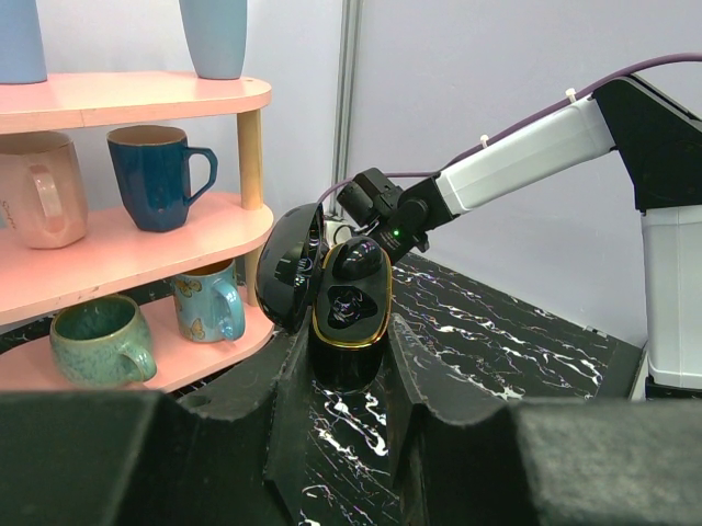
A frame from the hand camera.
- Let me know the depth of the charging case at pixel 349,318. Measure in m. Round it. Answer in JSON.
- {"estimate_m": 0.13}
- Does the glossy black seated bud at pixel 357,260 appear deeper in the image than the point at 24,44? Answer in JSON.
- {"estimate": false}
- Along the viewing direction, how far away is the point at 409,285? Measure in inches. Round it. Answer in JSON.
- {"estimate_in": 32}
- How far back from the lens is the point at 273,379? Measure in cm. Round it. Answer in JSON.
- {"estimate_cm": 9}
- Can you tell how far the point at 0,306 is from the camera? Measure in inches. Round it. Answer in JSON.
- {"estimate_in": 15}
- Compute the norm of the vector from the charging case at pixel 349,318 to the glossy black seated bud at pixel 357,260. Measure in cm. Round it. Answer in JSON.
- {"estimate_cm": 2}
